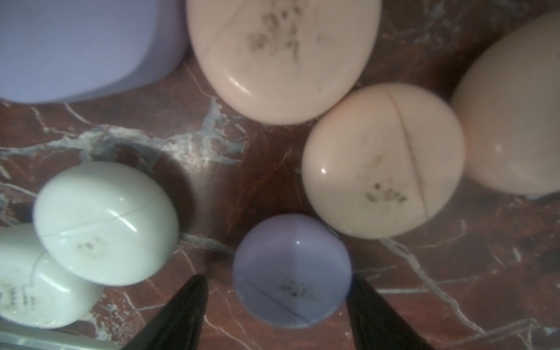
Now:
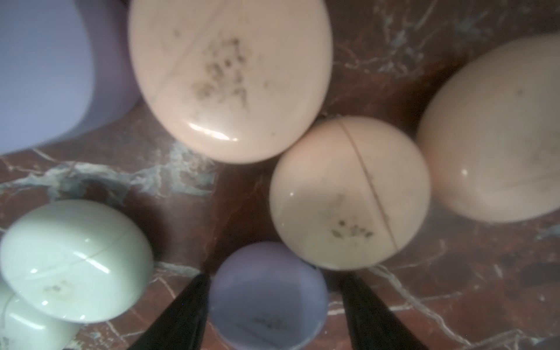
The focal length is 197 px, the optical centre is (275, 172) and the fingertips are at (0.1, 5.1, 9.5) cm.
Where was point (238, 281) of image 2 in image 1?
[266, 248]
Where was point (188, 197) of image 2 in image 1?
[217, 166]
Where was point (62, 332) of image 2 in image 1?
[84, 297]
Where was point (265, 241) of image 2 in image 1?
[290, 213]
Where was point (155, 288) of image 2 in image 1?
[175, 260]
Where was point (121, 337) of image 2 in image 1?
[136, 311]
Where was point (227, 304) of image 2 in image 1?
[253, 271]
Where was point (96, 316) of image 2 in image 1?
[121, 279]
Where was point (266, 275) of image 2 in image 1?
[294, 242]
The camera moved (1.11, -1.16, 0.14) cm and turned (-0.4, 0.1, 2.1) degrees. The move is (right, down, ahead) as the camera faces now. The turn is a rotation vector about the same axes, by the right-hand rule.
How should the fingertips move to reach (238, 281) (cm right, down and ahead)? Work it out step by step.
In image 1: (266, 248)
Lens distortion: small
With the camera's turn undone = (266, 248) rotated by (0.4, -0.1, -2.1) degrees = (268, 247)
Shift in y = 247 - 281 = -34 px
Pixels from centre = 247 - 172 = 75 px
Depth = (focal length * move down - pixels from centre * move ahead) / shift = (197 * (-1.16) - 75 * 0.14) / (-34) = (-228.52 - 10.5) / (-34) = -239.02 / (-34) = 7.0 cm
Right of the camera ≈ -1.3 cm
Down from the camera ≈ 3.6 cm
From the fingertips = (right, down, depth) - fingertips = (-1.3, 3.6, 7.0) - (0.1, 5.1, 9.5) = (-1.4, -1.5, -2.5) cm
Is that point where the fingertips would close? no
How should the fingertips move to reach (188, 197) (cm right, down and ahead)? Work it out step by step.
In image 1: (217, 166)
Lens distortion: small
With the camera's turn undone = (217, 166) rotated by (0.4, -0.1, -2.1) degrees = (216, 167)
Shift in y = 167 - 197 = -30 px
Pixels from centre = 167 - 172 = -5 px
Depth = (focal length * move down - pixels from centre * move ahead) / shift = (197 * (-1.16) - (-5) * 0.14) / (-30) = (-228.52 - (-0.7)) / (-30) = -227.82 / (-30) = 7.6 cm
Right of the camera = (x - centre x) * depth / focal length = (188 - 275) * 7.6 / 197 = -3.4 cm
Down from the camera = (y - centre y) * depth / focal length = (197 - 172) * 7.6 / 197 = 1.0 cm
From the fingertips = (right, down, depth) - fingertips = (-3.4, 1.0, 7.6) - (0.1, 5.1, 9.5) = (-3.5, -4.1, -1.9) cm
Is that point where the fingertips would close? no
